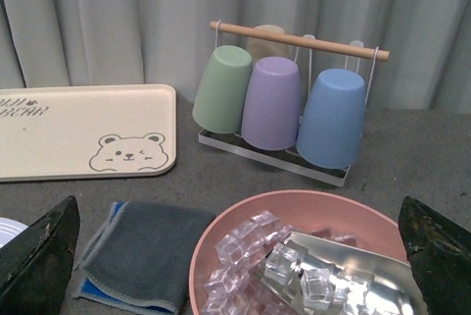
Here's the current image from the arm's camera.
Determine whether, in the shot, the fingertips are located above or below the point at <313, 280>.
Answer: above
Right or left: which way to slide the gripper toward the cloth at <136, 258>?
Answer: left
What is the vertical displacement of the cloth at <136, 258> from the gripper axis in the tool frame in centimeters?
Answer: down 27.0 centimetres
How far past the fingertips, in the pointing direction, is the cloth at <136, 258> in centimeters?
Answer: 21.1 centimetres
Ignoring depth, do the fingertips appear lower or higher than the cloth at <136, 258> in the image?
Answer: higher
